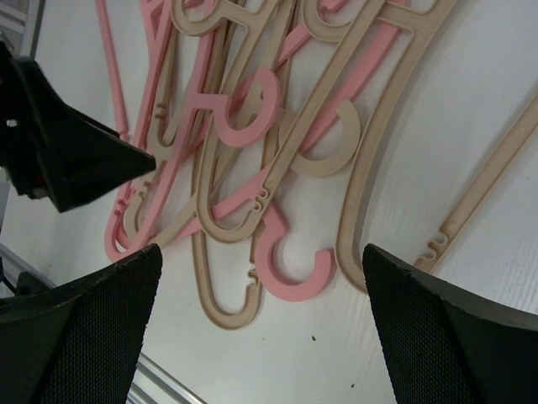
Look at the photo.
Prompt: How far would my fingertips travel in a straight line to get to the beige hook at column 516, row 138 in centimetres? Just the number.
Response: 20.8

